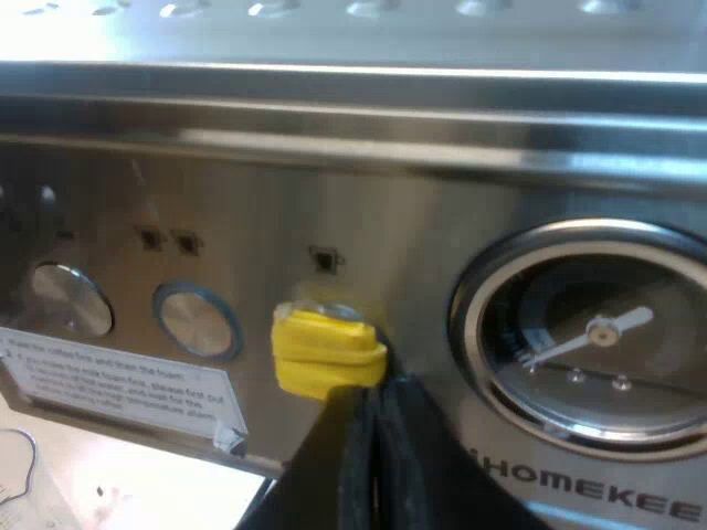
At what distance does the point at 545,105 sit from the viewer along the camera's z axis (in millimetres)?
83

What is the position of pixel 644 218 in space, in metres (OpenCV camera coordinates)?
(0.035, -0.007, 0.086)

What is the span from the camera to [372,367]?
109 millimetres

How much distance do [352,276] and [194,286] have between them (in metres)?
0.030

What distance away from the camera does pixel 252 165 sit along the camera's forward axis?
98 millimetres

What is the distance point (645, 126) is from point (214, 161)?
58 millimetres

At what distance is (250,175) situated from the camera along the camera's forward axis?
0.325ft

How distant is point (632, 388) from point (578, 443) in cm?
1.3

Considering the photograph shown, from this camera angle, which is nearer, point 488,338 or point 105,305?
point 488,338

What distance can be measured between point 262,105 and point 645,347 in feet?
0.209

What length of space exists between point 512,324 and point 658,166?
31mm

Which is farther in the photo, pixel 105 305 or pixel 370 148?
pixel 105 305

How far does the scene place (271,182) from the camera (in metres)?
0.099

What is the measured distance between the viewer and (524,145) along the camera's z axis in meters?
0.085

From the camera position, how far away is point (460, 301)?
10.1 cm

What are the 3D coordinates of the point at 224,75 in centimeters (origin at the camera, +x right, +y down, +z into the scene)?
(-1.9, -2.8, 9.5)

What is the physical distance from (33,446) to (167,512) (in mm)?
177

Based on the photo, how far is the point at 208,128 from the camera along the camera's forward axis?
0.319 feet

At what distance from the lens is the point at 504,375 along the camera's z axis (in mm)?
107

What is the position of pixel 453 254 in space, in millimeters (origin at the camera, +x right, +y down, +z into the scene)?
(13, -3, 97)
